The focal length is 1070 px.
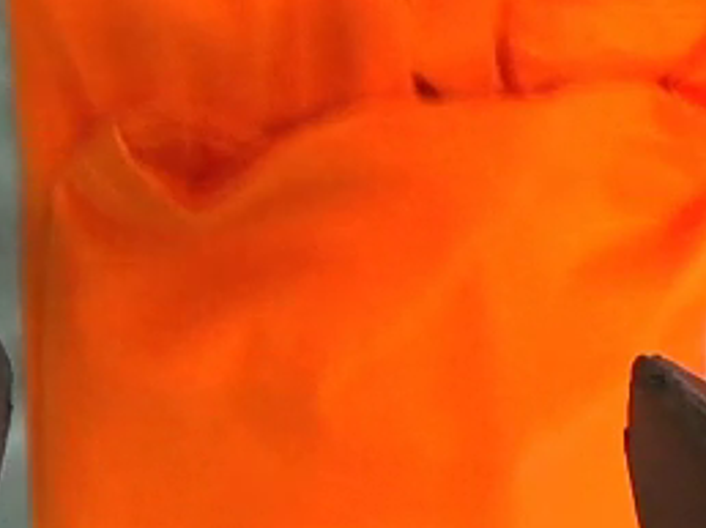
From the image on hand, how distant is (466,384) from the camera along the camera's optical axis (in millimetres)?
265

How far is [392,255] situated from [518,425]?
0.06m

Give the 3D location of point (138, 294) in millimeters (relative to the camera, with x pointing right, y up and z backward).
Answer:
(-45, -6, -223)

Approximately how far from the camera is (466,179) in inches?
9.69

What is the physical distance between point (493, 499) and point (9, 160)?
0.478ft

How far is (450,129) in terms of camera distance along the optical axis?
242mm

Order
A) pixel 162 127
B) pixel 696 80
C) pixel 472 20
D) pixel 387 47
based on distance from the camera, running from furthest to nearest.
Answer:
pixel 696 80 → pixel 472 20 → pixel 387 47 → pixel 162 127

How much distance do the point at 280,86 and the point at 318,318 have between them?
0.05 metres

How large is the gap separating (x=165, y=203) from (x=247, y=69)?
36 mm

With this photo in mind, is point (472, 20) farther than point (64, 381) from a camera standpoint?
Yes

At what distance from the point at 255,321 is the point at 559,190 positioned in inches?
3.23

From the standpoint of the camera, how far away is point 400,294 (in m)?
0.25

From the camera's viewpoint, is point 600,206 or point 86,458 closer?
point 86,458

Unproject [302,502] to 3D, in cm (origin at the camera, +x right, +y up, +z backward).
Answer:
(-1.2, -5.7, -25.9)

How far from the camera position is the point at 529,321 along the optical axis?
271 millimetres

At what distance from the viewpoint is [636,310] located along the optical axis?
29.1 centimetres

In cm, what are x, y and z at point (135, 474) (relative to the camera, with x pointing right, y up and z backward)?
(-4.8, -4.6, -23.5)

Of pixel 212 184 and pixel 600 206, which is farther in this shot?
pixel 600 206

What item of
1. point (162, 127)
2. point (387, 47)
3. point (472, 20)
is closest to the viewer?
point (162, 127)

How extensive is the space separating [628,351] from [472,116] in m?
0.09

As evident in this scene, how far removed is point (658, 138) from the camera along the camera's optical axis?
275 millimetres

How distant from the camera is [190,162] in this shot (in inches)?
8.69

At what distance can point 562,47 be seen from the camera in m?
0.27
